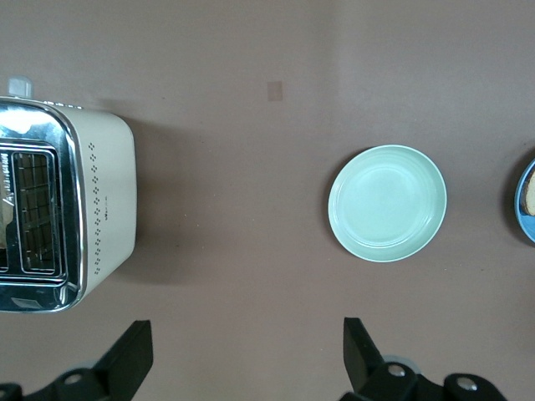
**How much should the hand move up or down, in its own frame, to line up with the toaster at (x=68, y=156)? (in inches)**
Up by 3.8 inches

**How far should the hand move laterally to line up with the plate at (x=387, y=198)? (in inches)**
Right by 8.2 inches

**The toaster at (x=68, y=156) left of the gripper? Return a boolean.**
True

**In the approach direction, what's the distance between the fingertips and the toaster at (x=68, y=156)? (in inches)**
About 7.6 inches

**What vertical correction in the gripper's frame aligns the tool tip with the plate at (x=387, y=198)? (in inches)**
Up by 1.5 inches

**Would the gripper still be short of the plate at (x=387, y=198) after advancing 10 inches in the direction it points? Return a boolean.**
True

